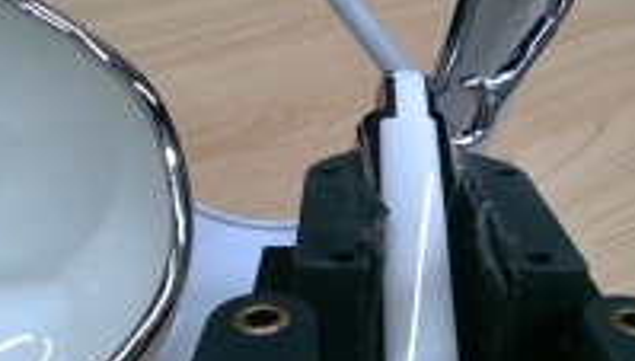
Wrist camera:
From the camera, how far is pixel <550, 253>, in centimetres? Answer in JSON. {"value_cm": 7.8}
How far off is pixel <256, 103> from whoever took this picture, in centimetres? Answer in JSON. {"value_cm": 30.7}
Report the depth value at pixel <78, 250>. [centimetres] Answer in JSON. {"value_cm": 21.5}
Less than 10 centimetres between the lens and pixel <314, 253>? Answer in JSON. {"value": true}
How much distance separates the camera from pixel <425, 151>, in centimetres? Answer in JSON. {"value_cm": 10.8}
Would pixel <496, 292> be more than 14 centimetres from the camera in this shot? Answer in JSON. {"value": false}
